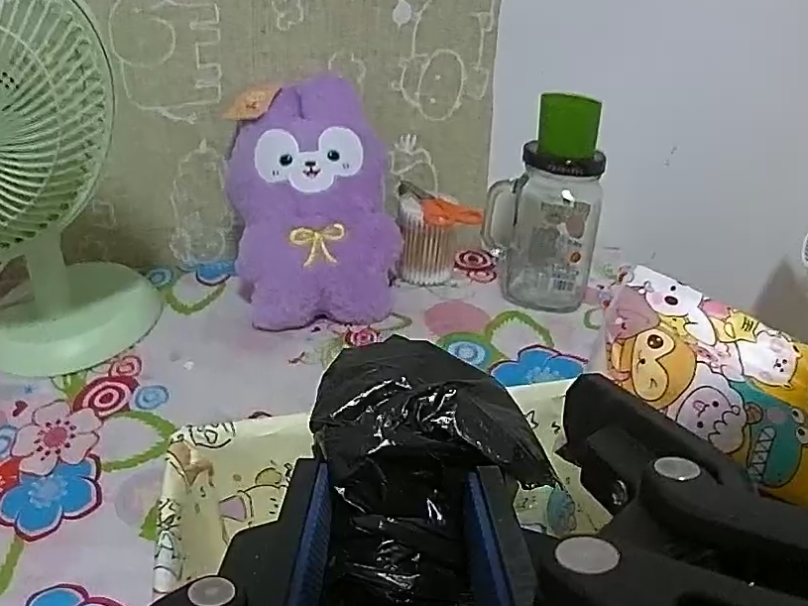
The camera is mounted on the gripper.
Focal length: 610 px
In the camera's frame, with x right, y down, z forward, what is the (x, y, z) position of the yellow cartoon-printed soft pack in cm? [6.9, 1.1, 11.8]
Estimate the offset from the camera to the purple plush toy in cm, expressed along x right, y down, z forward. [-6.2, -8.4, 47.3]
